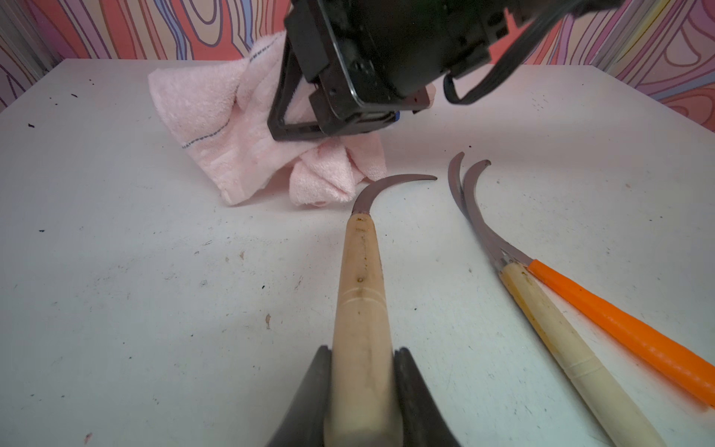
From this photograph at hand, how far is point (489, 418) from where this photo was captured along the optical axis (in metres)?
0.167

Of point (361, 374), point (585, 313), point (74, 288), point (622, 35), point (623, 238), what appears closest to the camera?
point (361, 374)

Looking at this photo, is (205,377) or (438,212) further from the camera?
(438,212)

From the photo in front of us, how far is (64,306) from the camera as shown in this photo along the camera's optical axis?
0.606ft

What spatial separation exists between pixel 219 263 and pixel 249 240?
3.1 cm

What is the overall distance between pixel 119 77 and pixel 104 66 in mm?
47

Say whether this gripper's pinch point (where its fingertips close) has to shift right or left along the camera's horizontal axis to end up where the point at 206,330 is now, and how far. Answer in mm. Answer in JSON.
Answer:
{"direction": "left", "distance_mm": 112}

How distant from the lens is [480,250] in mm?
249

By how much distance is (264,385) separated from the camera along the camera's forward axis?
166 mm

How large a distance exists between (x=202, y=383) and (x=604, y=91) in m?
0.819

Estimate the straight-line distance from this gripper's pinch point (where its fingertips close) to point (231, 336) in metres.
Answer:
0.131

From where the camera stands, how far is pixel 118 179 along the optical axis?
0.263m

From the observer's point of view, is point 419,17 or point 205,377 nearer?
point 419,17

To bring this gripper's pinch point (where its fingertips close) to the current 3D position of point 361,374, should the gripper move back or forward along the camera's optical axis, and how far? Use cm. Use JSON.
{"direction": "back", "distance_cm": 2.5}

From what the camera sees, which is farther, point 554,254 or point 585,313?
point 554,254

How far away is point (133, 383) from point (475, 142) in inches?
16.93

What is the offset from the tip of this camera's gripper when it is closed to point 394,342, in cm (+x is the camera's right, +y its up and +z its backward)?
(2.7, -3.7, -9.4)

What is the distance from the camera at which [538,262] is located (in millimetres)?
236

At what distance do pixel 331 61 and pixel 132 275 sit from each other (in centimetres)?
22.6

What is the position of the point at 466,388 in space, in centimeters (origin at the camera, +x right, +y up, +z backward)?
(7.6, -11.2, -17.6)

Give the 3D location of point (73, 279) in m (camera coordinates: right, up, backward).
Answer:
(-0.226, -0.044, -0.197)

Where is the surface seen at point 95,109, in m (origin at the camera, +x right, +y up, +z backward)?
(-0.353, 0.138, -0.334)

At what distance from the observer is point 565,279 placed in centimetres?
22.4

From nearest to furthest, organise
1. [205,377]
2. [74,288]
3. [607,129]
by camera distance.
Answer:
[205,377] < [74,288] < [607,129]

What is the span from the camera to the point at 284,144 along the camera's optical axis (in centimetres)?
19.6

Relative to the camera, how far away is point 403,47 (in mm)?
117

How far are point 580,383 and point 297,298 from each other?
21.1 centimetres
